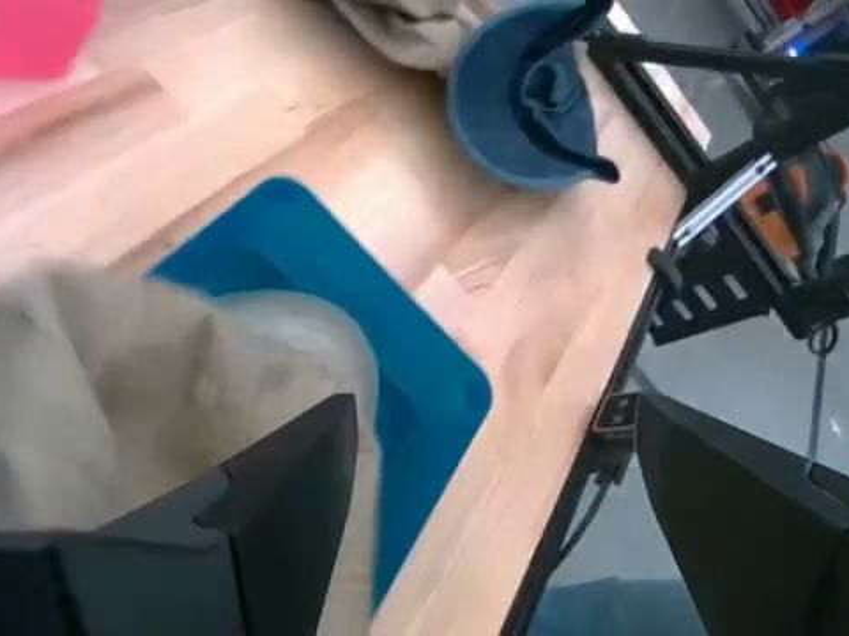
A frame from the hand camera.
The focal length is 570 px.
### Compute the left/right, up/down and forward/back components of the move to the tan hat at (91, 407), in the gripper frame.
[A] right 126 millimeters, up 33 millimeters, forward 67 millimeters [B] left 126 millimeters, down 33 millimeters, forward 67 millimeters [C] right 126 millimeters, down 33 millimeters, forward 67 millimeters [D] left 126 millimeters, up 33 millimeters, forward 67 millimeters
B

